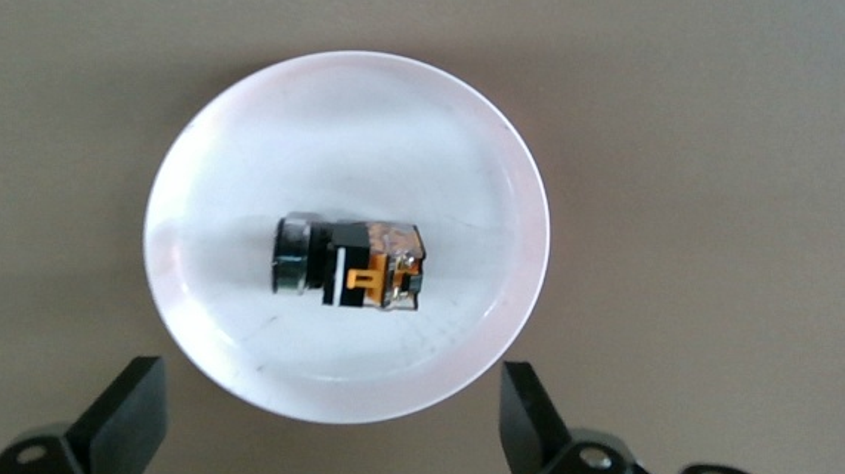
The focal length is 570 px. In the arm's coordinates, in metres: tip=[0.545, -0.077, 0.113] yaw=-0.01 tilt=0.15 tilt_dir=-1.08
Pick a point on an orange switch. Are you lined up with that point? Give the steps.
Orange switch: pixel (347, 262)
Where the gripper would land: (334, 260)
Error right in the picture ~ 0.006 m
Error up in the picture ~ -0.002 m
Picture right, in the arm's axes = (cos(yaw), sin(yaw)) = (cos(-0.01), sin(-0.01)) = (1.000, -0.010)
Picture up, in the arm's axes = (-sin(yaw), cos(yaw)) = (0.010, 1.000)
Move = error right * picture right + error up * picture up = 0.006 * (1.000, -0.010) + (-0.002) * (0.010, 1.000) = (0.006, -0.002) m
New position = tip + move = (0.545, -0.077) + (0.006, -0.002) = (0.551, -0.079) m
Distance to move = sqrt(0.006**2 + (-0.002)**2) = 0.006 m
Lined up (within 0.02 m)? 0.006 < 0.02, so yes
